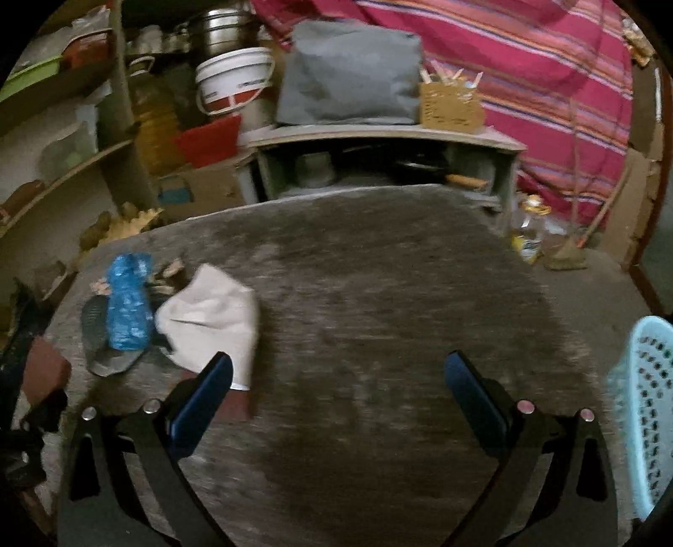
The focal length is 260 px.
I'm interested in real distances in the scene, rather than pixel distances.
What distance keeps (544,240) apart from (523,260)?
1.154m

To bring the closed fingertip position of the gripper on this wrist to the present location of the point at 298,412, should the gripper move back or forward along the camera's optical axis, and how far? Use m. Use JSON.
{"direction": "forward", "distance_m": 0.022}

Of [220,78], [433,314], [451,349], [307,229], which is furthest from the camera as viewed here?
[220,78]

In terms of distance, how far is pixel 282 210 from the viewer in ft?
1.174

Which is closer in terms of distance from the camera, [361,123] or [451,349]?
[451,349]

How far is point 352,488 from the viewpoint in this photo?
0.110 meters

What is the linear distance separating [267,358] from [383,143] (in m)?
0.751

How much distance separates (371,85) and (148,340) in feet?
2.449

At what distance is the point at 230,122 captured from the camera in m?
0.618

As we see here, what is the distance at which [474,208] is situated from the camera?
0.317 m

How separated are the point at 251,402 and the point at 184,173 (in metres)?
0.717

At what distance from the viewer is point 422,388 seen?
154mm

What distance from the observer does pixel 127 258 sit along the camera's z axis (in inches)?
7.73

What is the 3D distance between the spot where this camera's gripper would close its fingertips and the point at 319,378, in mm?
55

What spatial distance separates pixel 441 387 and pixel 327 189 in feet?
2.461

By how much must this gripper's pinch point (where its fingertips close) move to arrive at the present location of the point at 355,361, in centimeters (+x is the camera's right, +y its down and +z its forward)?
(1.2, 2.4, 4.8)

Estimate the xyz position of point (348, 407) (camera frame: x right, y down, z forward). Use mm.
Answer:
(7, 84, 151)

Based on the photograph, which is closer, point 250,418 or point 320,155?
point 250,418

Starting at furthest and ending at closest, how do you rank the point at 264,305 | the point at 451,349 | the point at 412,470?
the point at 264,305 → the point at 451,349 → the point at 412,470

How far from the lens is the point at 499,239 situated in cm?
26.1

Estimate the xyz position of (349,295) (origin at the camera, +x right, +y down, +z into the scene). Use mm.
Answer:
(10, 17, 226)

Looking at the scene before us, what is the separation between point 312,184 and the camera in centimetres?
81.0

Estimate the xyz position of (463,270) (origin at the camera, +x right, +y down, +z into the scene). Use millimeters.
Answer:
(122, -6, 230)

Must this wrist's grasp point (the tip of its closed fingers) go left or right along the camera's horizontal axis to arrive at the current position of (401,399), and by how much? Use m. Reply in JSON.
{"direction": "right", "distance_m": 0.040}

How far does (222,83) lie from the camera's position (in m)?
0.645

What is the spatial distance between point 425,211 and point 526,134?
0.973m

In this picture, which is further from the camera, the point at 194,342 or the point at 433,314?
the point at 433,314
